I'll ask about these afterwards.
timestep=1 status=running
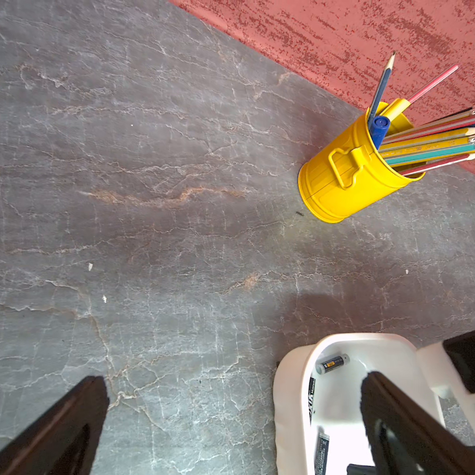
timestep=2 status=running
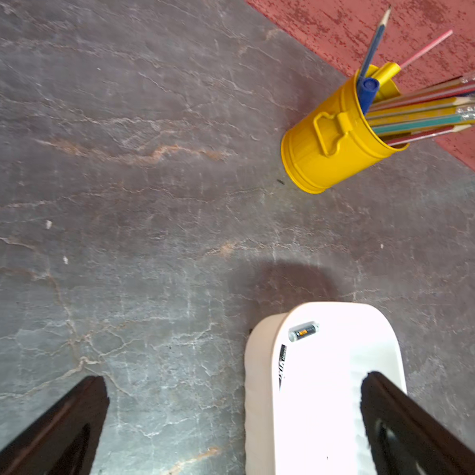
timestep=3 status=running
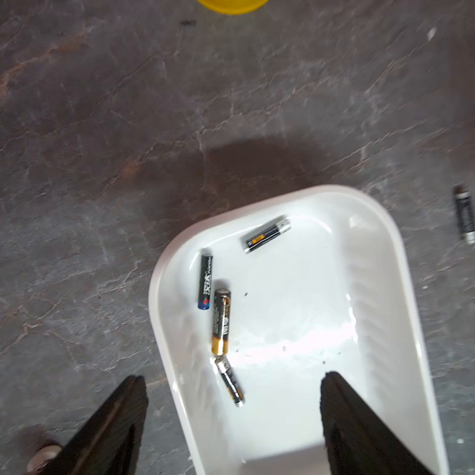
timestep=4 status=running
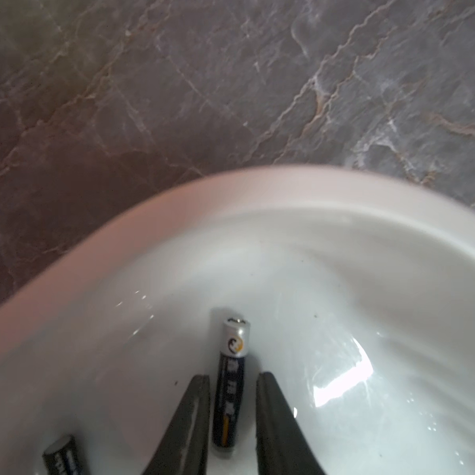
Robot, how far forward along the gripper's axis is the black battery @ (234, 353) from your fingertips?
0.2 inches
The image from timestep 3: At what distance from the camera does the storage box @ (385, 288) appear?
7.4 inches
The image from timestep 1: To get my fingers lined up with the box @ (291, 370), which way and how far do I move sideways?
right 2.0 inches
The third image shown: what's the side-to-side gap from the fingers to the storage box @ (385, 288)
right 4.2 inches
